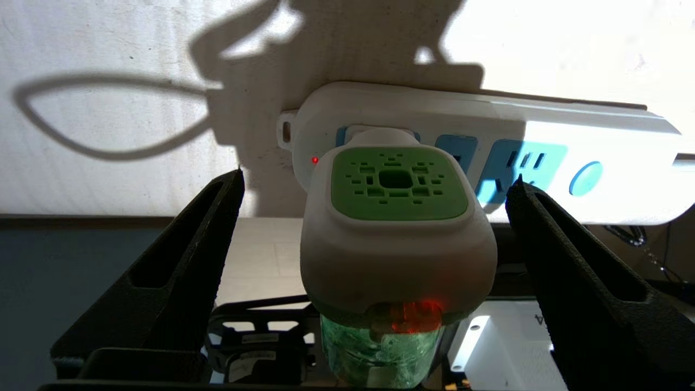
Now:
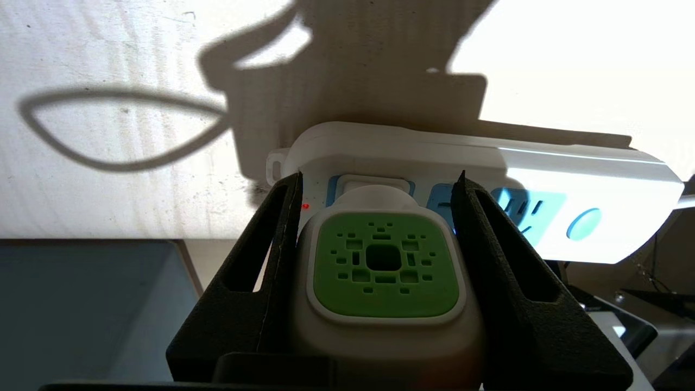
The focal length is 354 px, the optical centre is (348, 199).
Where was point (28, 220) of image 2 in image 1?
[61, 194]
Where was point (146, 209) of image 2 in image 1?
[181, 185]
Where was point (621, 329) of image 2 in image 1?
hidden
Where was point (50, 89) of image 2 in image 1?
[93, 57]
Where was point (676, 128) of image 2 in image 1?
out of view
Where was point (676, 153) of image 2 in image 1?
out of view
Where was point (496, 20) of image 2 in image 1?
out of view
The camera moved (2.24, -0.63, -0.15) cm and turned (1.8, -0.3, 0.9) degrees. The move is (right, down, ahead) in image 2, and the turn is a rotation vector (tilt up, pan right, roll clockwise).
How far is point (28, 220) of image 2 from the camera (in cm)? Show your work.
Match in image 1: (61, 194)
Lens distortion: small
With the camera's turn undone = (61, 194) rotated by (-1.8, 0.3, -0.9) degrees = (64, 210)
Parallax in x = 64 - 28 = 36 px
Pixels from centre = 64 - 348 = -284 px
Depth = (focal length * move right - pixels from centre * move ahead) / parallax = (354 * 2.24 - (-284) * (-0.15)) / 36 = (792.96 - 42.6) / 36 = 750.36 / 36 = 20.8 cm
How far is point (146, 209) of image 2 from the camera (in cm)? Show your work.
Match in image 1: (181, 185)
Lens distortion: small
With the camera's turn undone = (181, 185) rotated by (-1.8, 0.3, -0.9) degrees = (183, 199)
Parallax in x = 183 - 146 = 37 px
Pixels from centre = 183 - 348 = -165 px
Depth = (focal length * move right - pixels from centre * move ahead) / parallax = (354 * 2.24 - (-165) * (-0.15)) / 37 = (792.96 - 24.75) / 37 = 768.21 / 37 = 20.8 cm
